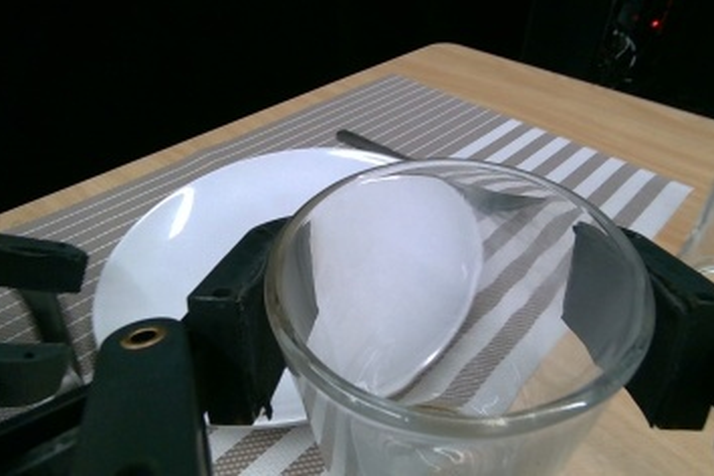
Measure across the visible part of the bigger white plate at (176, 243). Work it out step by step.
Actual size ≈ 16.9 cm
Edges: (93, 316), (319, 150)
Size in the image = √((319 − 93)² + (316 − 150)²) = 280 px
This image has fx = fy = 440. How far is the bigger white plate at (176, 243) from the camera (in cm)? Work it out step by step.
Distance = focal length × actual size / size in the image = 440 × 16.9 / 280 = 26.6 cm
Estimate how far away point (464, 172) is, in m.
0.109
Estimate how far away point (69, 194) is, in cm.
30.9
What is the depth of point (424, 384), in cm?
15.3
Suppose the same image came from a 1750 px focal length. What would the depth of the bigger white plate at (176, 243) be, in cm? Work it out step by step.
Distance = focal length × actual size / size in the image = 1750 × 16.9 / 280 = 105.6 cm
